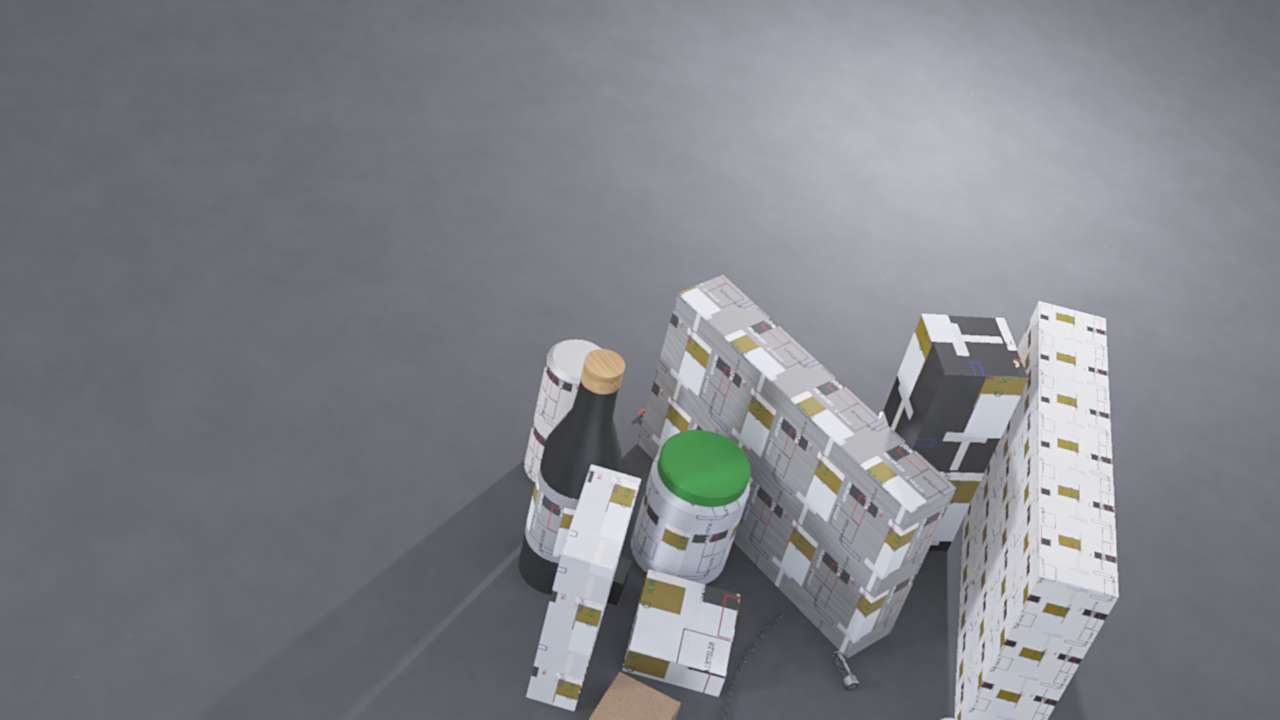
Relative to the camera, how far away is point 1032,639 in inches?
51.56

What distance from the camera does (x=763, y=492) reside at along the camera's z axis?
1.450m

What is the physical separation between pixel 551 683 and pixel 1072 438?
445 mm

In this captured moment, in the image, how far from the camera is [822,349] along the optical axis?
171.3 centimetres

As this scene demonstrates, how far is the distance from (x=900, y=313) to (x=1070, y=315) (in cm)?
29.9

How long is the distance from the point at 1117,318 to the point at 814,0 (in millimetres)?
606

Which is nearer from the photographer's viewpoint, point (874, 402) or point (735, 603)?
point (735, 603)

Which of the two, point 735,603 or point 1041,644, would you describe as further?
point 735,603

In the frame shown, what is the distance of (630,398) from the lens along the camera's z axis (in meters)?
1.611

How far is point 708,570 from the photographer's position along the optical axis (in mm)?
1445

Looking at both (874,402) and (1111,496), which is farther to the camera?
(874,402)

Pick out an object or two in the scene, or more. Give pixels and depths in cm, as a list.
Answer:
- bottle (571, 466): 133.1 cm

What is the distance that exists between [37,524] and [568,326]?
51.8 cm

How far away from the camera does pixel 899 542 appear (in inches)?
52.85

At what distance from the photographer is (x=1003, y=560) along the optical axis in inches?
54.60

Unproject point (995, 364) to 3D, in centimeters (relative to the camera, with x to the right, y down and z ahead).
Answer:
(28.2, 0.4, 140.9)

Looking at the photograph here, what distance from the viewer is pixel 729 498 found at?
54.77 inches

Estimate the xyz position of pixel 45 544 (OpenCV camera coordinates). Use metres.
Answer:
(-0.458, 0.142, 1.367)
